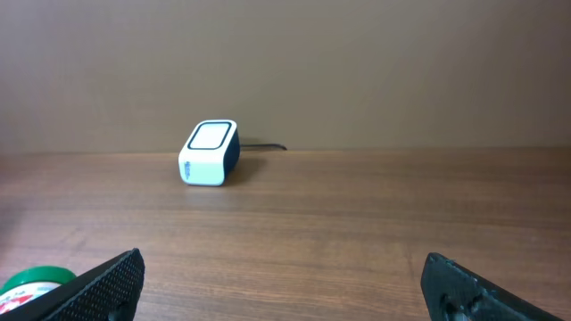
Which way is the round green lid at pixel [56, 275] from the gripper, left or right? left
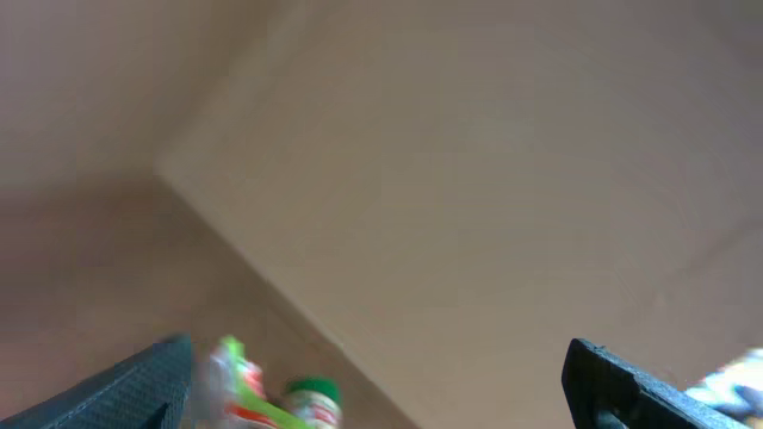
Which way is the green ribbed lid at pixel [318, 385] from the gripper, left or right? left
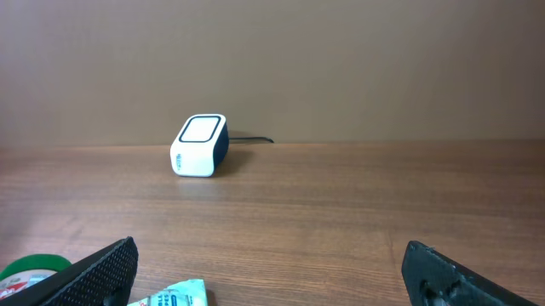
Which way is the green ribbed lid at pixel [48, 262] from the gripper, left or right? left
